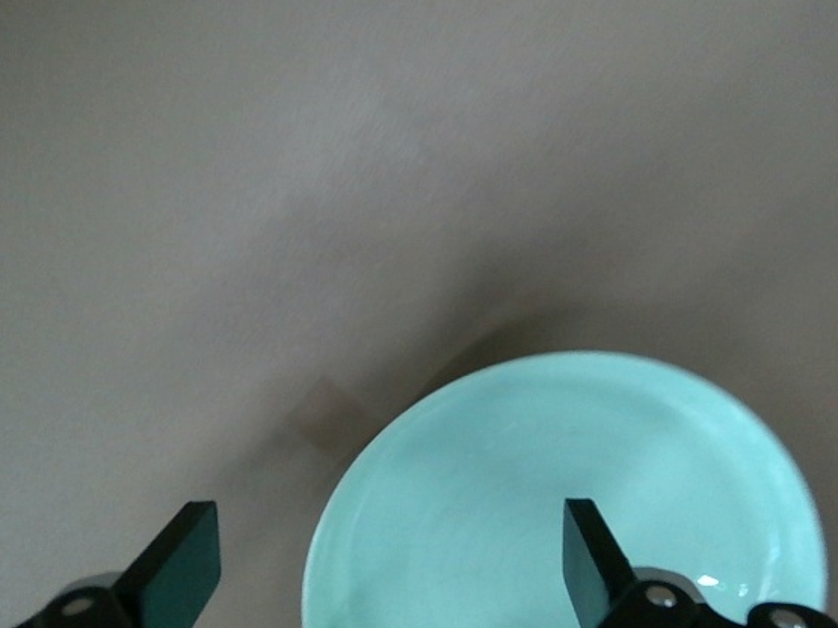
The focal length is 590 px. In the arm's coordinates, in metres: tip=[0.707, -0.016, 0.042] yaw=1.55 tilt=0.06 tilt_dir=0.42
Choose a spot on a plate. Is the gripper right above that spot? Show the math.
Plate: at (434, 550)
Spot straight below the gripper: (394, 456)
Error right in the image ≈ 0.014 m
Error up in the image ≈ -0.038 m
Image right, in the arm's axes = (cos(yaw), sin(yaw)) = (cos(1.55), sin(1.55)) = (0.021, 1.000)
Image up, in the arm's axes = (-sin(yaw), cos(yaw)) = (-1.000, 0.021)
Move = error right · image right + error up · image up = 0.014 · (0.021, 1.000) + (-0.038) · (-1.000, 0.021) = (0.038, 0.013) m
New position = tip + move = (0.707, -0.016) + (0.038, 0.013) = (0.745, -0.003) m
Length of the move = √(0.038² + 0.013²) = 0.040 m
Lined up (within 0.02 m)? 0.040 ≥ 0.02, so no
